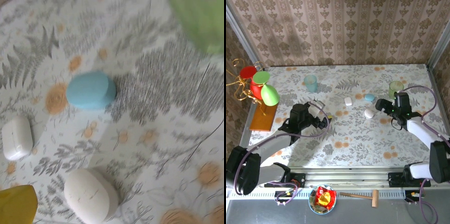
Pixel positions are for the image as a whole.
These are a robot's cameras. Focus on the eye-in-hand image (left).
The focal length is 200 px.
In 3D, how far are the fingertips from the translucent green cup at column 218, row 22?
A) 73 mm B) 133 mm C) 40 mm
B
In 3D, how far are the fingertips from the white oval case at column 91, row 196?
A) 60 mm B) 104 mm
B
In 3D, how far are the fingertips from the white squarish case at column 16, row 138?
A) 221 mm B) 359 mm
A
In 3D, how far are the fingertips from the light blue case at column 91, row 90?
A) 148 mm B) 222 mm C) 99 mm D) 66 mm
A
